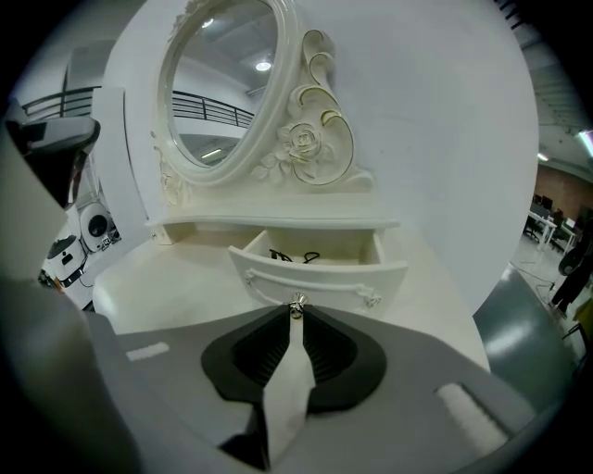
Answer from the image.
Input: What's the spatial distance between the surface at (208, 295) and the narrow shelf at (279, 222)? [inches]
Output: 6.0 inches
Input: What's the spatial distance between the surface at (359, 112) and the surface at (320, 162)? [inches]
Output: 4.4 inches
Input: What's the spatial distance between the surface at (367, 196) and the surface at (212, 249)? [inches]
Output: 13.7 inches
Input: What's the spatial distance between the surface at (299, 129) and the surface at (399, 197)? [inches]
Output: 8.8 inches
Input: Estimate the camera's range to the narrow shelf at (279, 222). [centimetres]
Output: 16.9 centimetres
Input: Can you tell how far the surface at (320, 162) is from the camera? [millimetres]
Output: 231 millimetres
